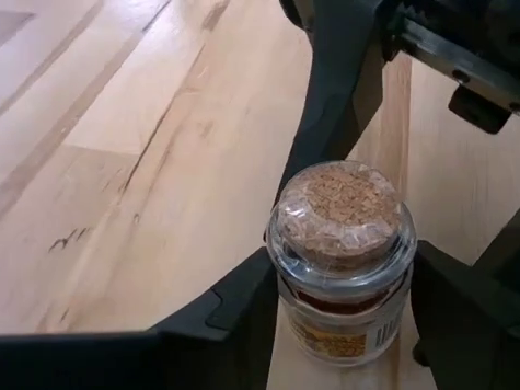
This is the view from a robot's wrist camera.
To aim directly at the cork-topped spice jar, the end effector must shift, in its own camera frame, up.
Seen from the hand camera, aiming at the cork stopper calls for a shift up.
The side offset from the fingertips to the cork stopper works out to 0.4 cm left.
